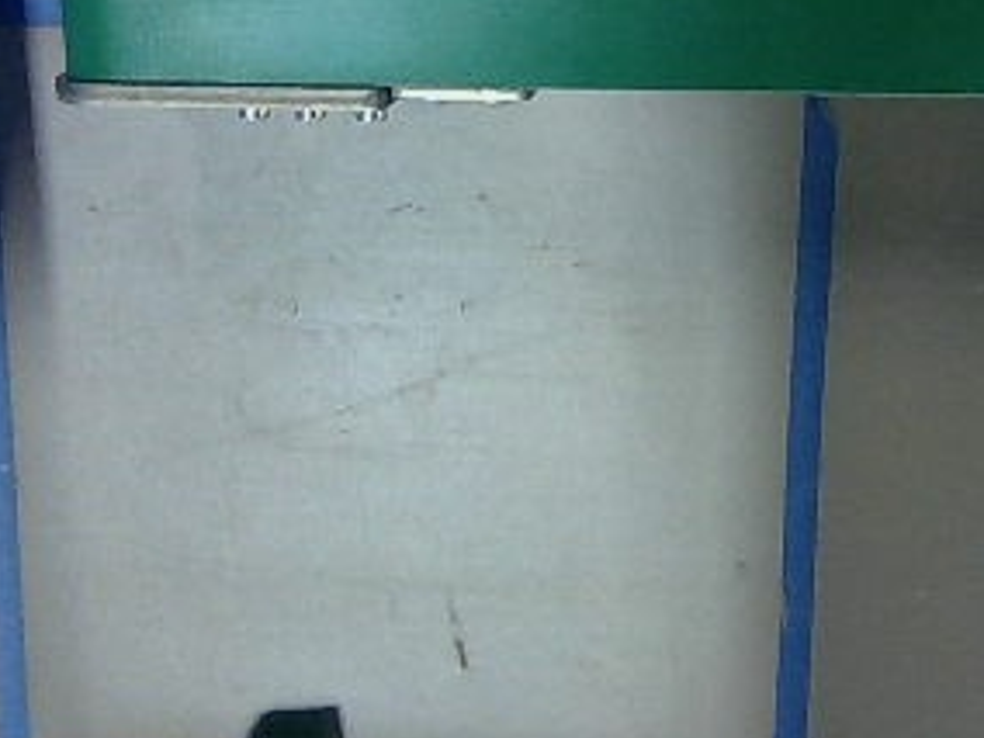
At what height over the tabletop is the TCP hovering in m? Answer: about 0.302 m
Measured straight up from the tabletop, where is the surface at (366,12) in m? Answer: about 0.069 m
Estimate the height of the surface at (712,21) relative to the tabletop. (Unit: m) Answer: about 0.069 m
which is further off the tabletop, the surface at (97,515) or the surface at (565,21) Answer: the surface at (565,21)
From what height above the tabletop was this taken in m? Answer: about 0.447 m
